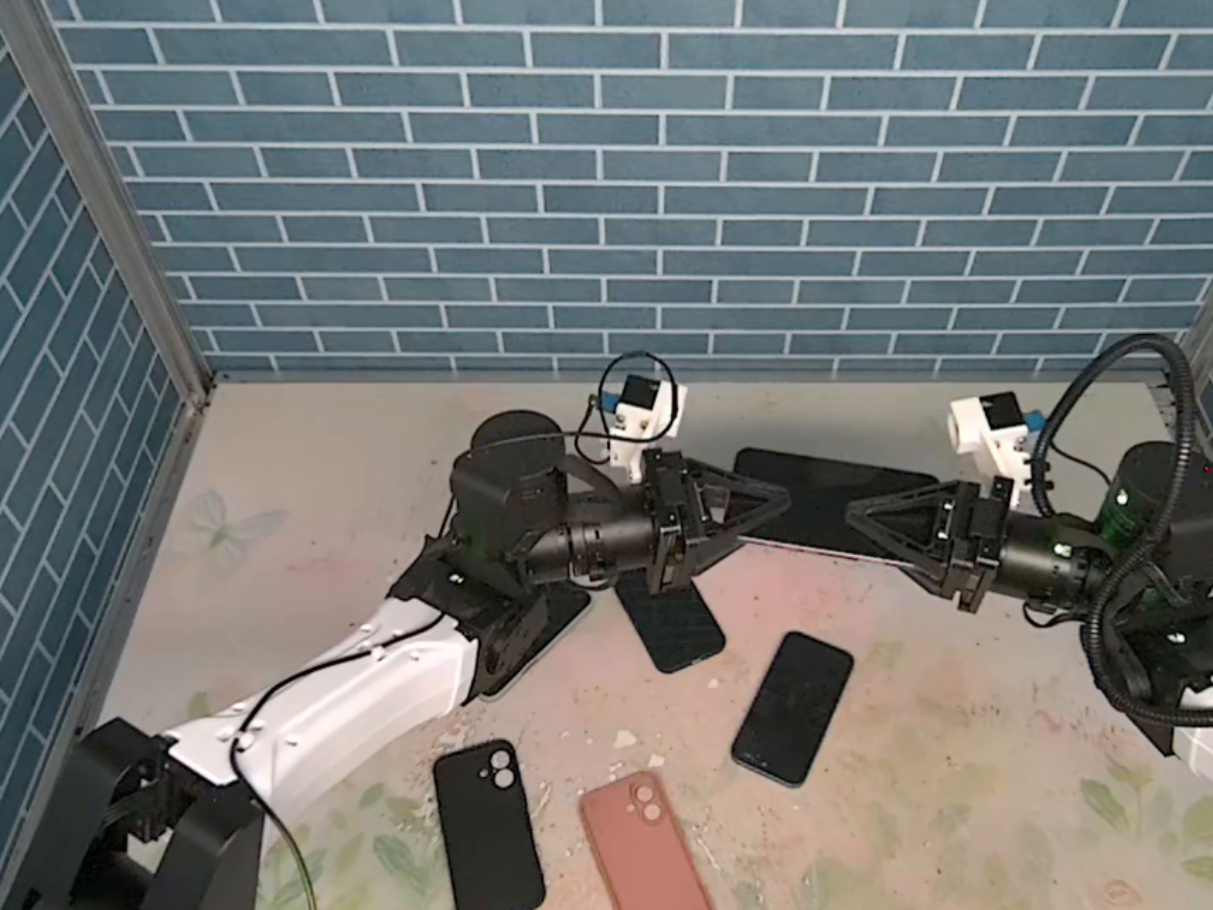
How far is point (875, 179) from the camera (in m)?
1.060
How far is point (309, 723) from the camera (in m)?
0.512
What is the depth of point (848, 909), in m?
0.857
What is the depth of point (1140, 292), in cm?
118.1
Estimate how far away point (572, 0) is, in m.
0.921
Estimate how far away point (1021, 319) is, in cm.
120.9
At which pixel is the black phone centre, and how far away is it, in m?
(782, 733), 0.946 m
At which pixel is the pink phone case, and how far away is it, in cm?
(656, 885), 86.3 cm
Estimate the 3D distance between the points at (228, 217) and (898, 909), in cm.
93.6
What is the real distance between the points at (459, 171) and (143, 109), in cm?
30.1
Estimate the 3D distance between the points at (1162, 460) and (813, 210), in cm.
55.7
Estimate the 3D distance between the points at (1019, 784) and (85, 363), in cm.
98.9
